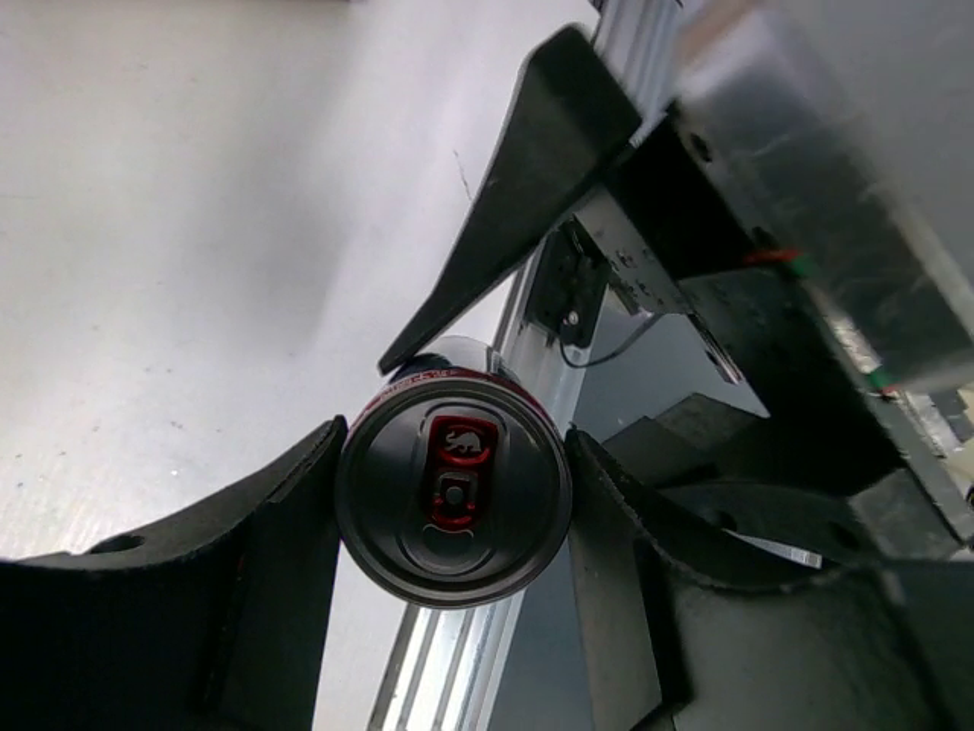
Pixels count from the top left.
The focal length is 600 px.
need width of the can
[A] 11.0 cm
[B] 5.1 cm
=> B
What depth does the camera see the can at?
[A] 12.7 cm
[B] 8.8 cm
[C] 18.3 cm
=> A
